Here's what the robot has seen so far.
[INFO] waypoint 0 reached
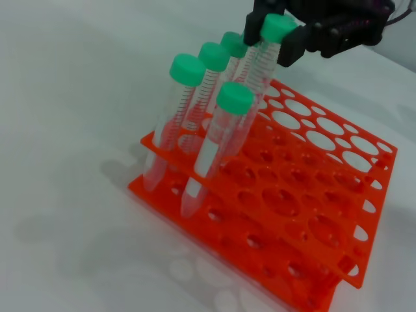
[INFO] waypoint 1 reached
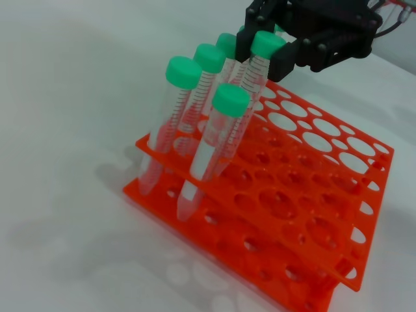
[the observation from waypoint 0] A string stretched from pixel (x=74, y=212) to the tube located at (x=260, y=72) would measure 16 cm.
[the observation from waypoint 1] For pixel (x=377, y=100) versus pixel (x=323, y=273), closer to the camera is pixel (x=323, y=273).
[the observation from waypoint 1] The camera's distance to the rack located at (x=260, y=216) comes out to 25 cm.
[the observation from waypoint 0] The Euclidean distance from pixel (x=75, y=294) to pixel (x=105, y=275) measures 2 cm.
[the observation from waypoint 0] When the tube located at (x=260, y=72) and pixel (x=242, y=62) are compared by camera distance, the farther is pixel (x=242, y=62).
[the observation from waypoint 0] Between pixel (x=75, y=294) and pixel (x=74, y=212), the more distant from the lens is pixel (x=74, y=212).
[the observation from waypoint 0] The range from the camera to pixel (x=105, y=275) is 24 cm.
